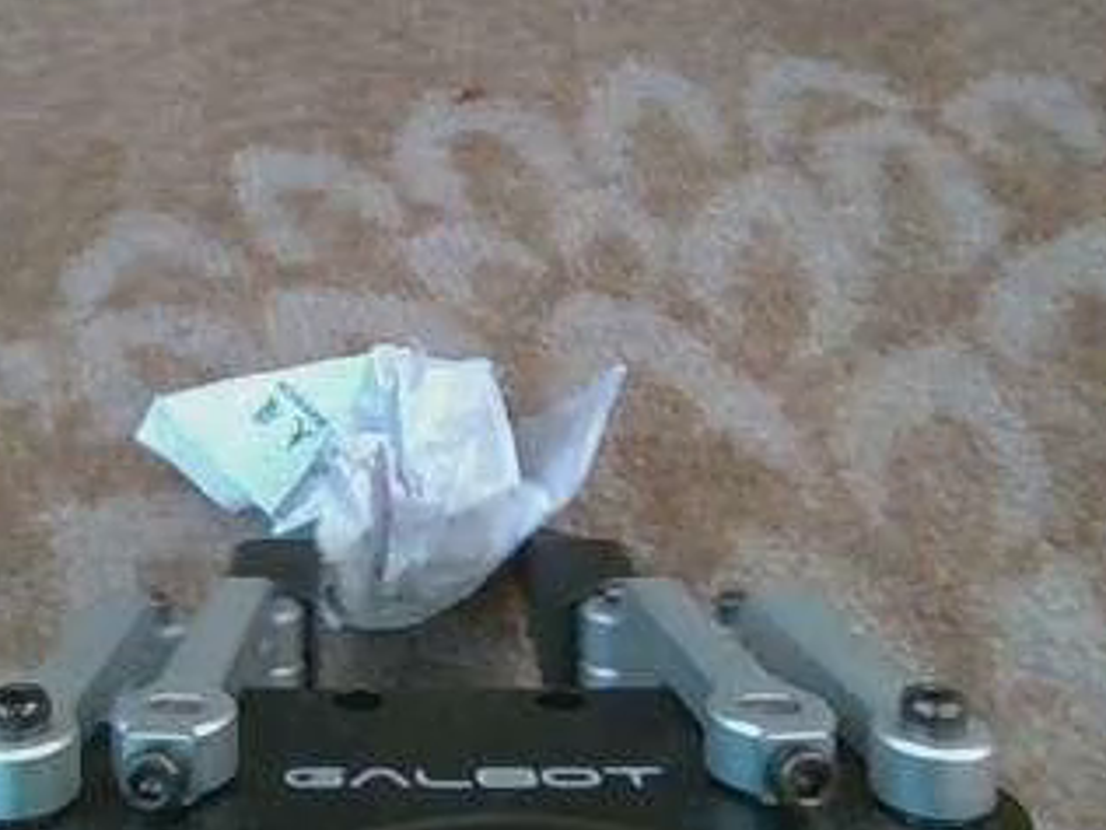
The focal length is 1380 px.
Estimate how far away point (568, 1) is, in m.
0.39
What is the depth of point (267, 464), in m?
0.24
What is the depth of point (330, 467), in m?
0.23
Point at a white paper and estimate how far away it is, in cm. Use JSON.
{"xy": [386, 453], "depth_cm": 22.7}
